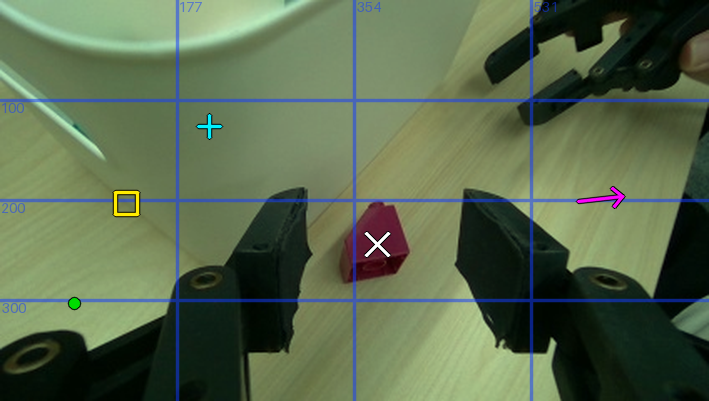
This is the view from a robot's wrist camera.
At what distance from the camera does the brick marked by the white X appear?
Approximately 7.3 inches.

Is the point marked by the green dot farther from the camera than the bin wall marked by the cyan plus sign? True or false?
True.

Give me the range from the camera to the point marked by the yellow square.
Approximately 8.4 inches.

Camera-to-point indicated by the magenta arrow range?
Approximately 10.3 inches.

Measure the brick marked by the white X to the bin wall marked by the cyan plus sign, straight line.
Approximately 4.4 inches.

